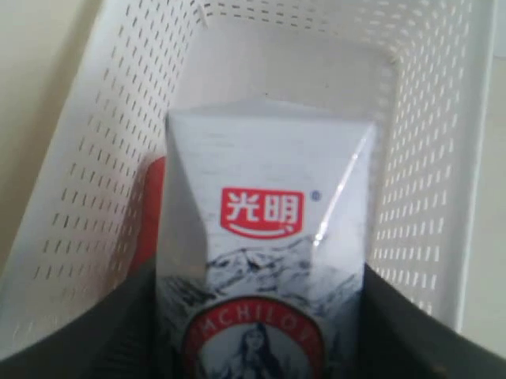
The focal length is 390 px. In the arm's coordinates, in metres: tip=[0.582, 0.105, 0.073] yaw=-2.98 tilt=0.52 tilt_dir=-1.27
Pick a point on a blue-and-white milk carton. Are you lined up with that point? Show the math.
Blue-and-white milk carton: pixel (269, 237)
Spot straight below the gripper: (256, 284)
Gap right in the picture ≈ 0.004 m
Gap up in the picture ≈ 0.014 m
Picture right, in the arm's axes = (cos(yaw), sin(yaw)) = (cos(-2.98), sin(-2.98)) = (-0.987, -0.161)
Picture up, in the arm's axes = (-sin(yaw), cos(yaw)) = (0.161, -0.987)
Move = gap right × picture right + gap up × picture up = 0.004 × (-0.987, -0.161) + 0.014 × (0.161, -0.987) = (-0.002, -0.014) m
Goal = tip + move = (0.582, 0.105) + (-0.002, -0.014) = (0.580, 0.091) m
Distance to move = √((-0.002)² + (-0.014)²) = 0.014 m
Lined up (within 0.02 m)? 0.014 < 0.02, so yes
